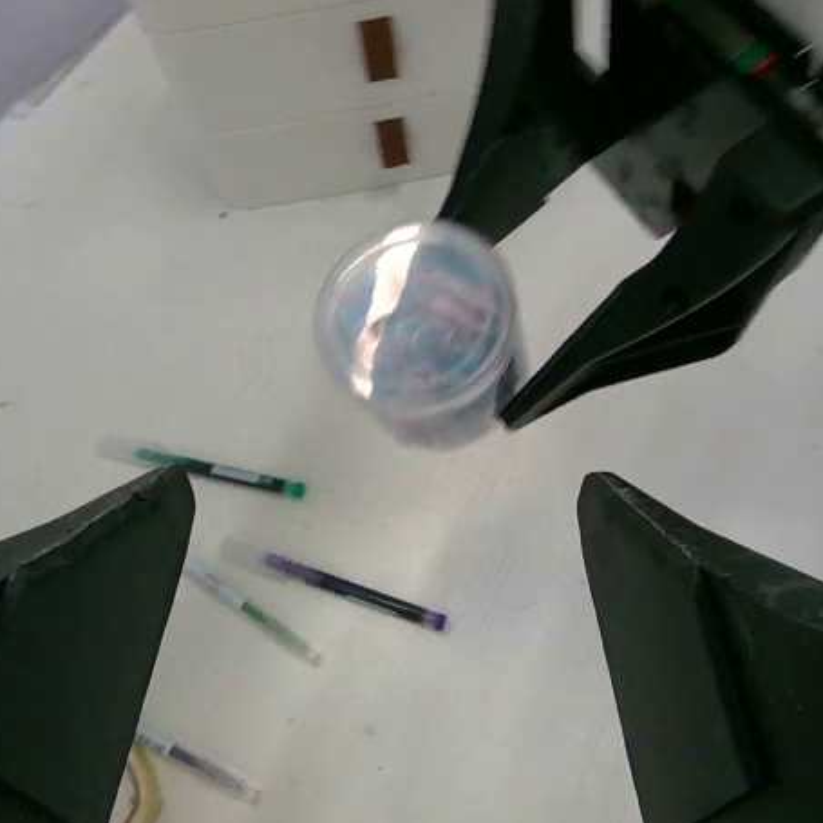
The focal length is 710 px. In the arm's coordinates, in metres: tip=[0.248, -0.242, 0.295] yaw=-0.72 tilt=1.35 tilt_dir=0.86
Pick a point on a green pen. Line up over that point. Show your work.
Green pen: at (286, 633)
Where the gripper would land: (436, 659)
Gap right in the picture ≈ -0.085 m
Gap up in the picture ≈ 0.013 m
Picture right, in the arm's axes = (cos(yaw), sin(yaw)) = (cos(-0.72), sin(-0.72)) = (0.752, -0.659)
Picture up, in the arm's axes = (-sin(yaw), cos(yaw)) = (0.659, 0.752)
Move = gap right × picture right + gap up × picture up = -0.085 × (0.752, -0.659) + 0.013 × (0.659, 0.752) = (-0.055, 0.066) m
Goal = tip + move = (0.248, -0.242) + (-0.055, 0.066) = (0.193, -0.176) m
Distance to move = √((-0.055)² + 0.066²) = 0.086 m
Lined up already (within 0.02 m)? 0.086 ≥ 0.02, so no
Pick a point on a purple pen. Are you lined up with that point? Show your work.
Purple pen: at (310, 576)
Where the gripper would land: (436, 659)
Gap right in the picture ≈ -0.073 m
Gap up in the picture ≈ 0.047 m
Picture right, in the arm's axes = (cos(yaw), sin(yaw)) = (cos(-0.72), sin(-0.72)) = (0.752, -0.659)
Picture up, in the arm's axes = (-sin(yaw), cos(yaw)) = (0.659, 0.752)
Move = gap right × picture right + gap up × picture up = -0.073 × (0.752, -0.659) + 0.047 × (0.659, 0.752) = (-0.024, 0.083) m
Goal = tip + move = (0.248, -0.242) + (-0.024, 0.083) = (0.224, -0.159) m
Distance to move = √((-0.024)² + 0.083²) = 0.086 m
Lined up (within 0.02 m)? 0.086 ≥ 0.02, so no
